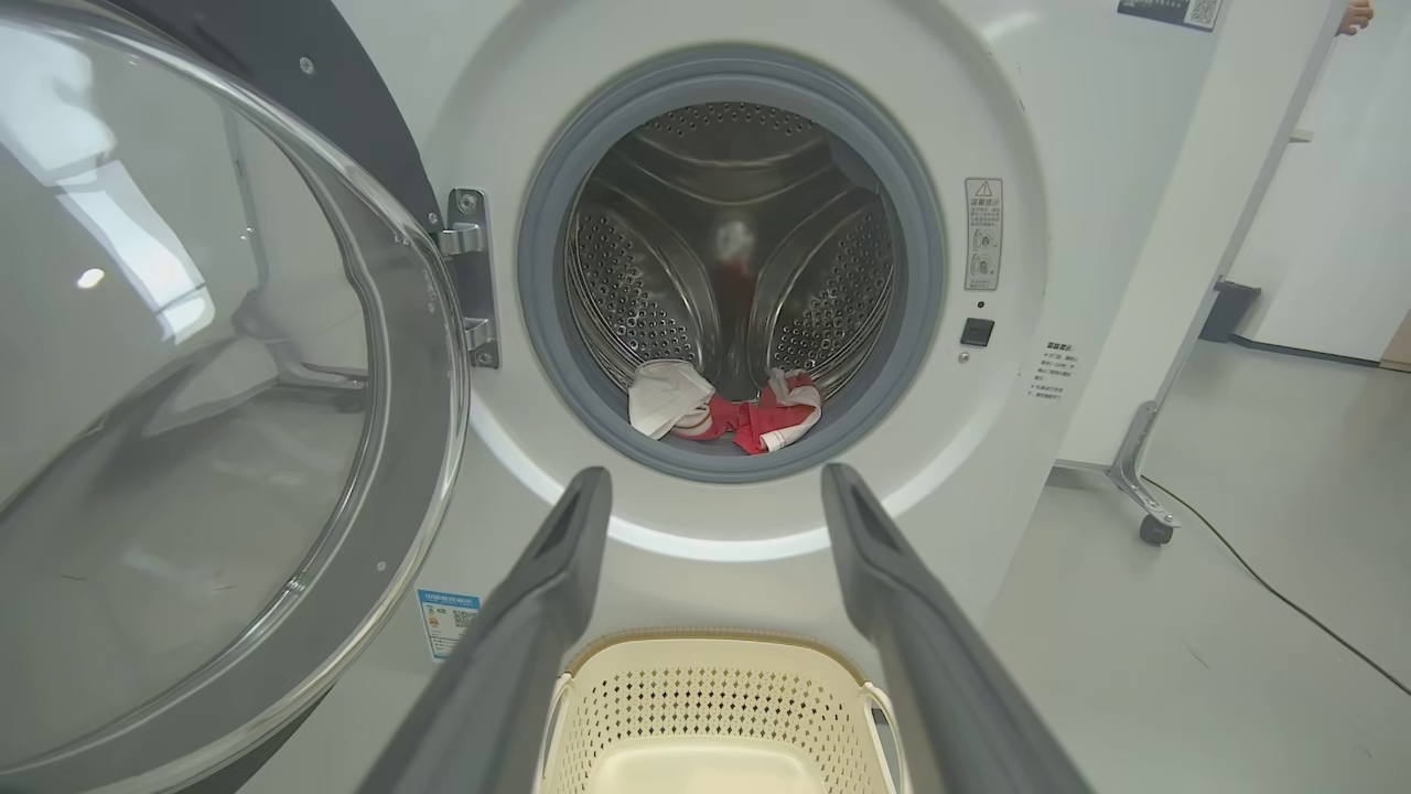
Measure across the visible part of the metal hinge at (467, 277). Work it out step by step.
True size ≈ 11.6 cm
Opposite edges: (458, 188), (476, 366)
Size in the image = √((476 − 458)² + (366 − 188)²) = 179 px
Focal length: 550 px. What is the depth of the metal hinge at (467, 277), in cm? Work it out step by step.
Depth = focal length × true size / size in the image = 550 × 11.6 / 179 = 35.6 cm
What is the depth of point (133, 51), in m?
0.147
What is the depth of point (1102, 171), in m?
0.302
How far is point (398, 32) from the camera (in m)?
0.271
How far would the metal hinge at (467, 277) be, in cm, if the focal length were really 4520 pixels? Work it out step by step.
Depth = focal length × true size / size in the image = 4520 × 11.6 / 179 = 292.9 cm
